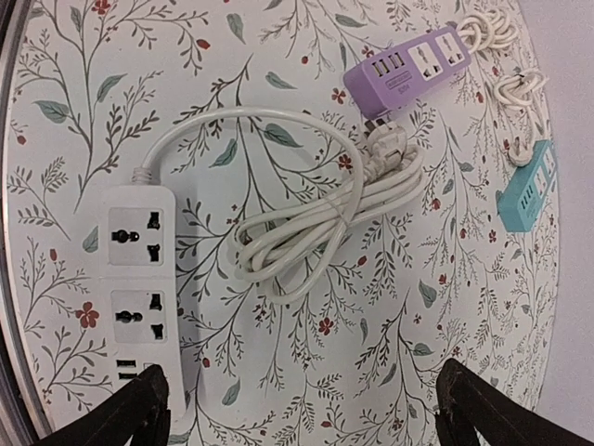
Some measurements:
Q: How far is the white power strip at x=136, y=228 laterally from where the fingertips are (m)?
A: left 0.096 m
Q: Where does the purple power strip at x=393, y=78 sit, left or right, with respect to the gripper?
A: right
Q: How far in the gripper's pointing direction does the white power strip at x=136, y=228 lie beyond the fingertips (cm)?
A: approximately 9.1 cm
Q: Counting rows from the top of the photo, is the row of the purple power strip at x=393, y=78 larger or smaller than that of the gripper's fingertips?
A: smaller
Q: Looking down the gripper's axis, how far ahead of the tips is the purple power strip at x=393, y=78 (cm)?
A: approximately 20.3 cm
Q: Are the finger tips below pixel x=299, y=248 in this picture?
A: yes
